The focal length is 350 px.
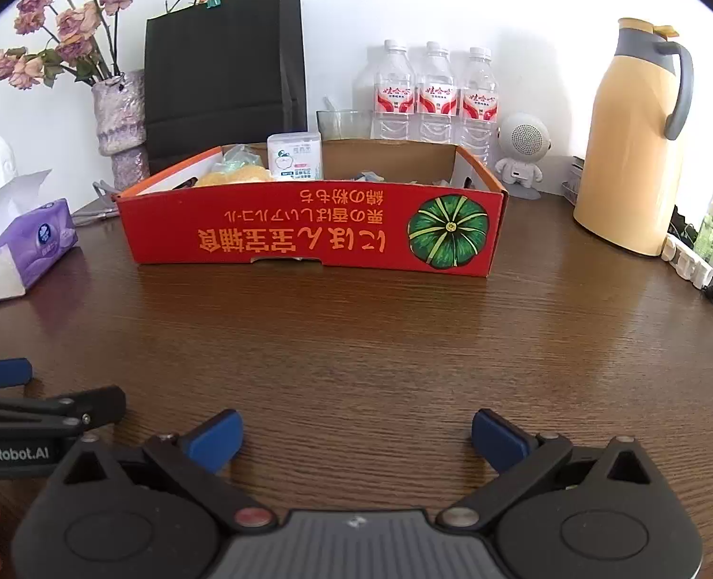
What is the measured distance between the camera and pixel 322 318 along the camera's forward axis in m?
0.221

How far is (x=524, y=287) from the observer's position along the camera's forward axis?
0.843 ft

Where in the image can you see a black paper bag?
[225, 78]

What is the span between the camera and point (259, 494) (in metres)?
0.121

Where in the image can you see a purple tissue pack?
(23, 247)

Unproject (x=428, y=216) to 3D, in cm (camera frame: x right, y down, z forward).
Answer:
(5.0, -5.2, 24.2)

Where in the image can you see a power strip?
(689, 263)

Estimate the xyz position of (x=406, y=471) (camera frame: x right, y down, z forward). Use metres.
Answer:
(0.021, 0.075, 0.132)

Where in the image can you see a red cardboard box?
(310, 225)

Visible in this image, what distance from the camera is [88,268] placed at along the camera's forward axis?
302mm

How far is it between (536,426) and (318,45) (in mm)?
587

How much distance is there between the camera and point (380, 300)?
0.238 meters

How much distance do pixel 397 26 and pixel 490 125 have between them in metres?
0.216

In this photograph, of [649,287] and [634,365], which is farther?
[649,287]

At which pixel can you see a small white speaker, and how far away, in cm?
[523,150], 45.0 cm

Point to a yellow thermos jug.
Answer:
(635, 135)

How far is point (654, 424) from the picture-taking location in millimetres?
137

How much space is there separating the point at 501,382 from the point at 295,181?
0.186 metres

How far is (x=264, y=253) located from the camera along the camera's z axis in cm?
27.5

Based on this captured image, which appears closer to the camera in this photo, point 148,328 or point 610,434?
point 610,434

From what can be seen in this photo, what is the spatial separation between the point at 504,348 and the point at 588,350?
65 millimetres

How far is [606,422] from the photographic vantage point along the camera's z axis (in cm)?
14.4

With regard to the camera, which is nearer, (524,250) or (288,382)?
(288,382)
